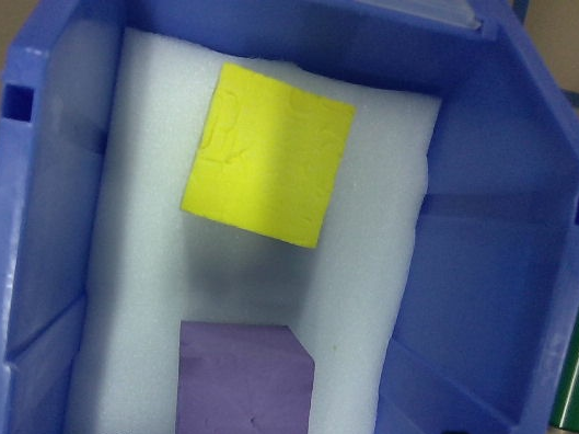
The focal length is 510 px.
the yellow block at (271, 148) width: 5.6 cm
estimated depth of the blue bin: 20.5 cm
